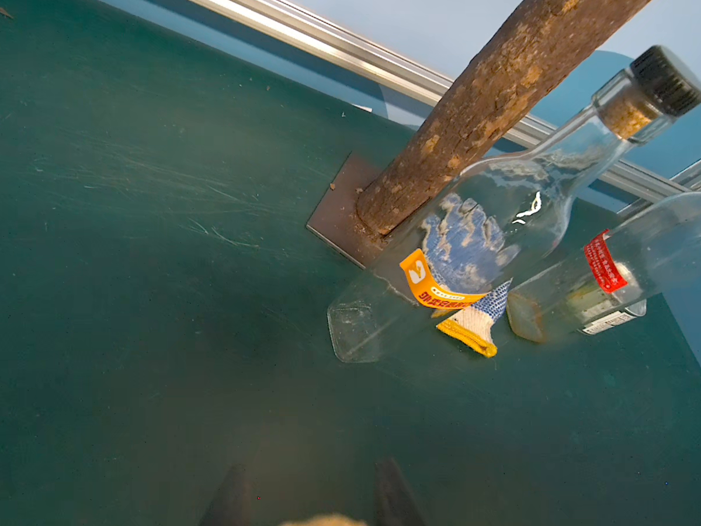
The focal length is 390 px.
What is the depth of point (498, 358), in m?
0.41
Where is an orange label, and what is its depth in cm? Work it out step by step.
Position in the image: (435, 296)
Endpoints: (400, 262), (465, 307)
Apparent span = sqrt((465 - 400)**2 + (307 - 262)**2) = 79 px
Actual span ~ 4.8 cm
Distance = focal length * actual span / apparent span = 390 * 4.8 / 79 = 23.7 cm
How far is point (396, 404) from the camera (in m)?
0.34
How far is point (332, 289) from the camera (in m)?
0.37
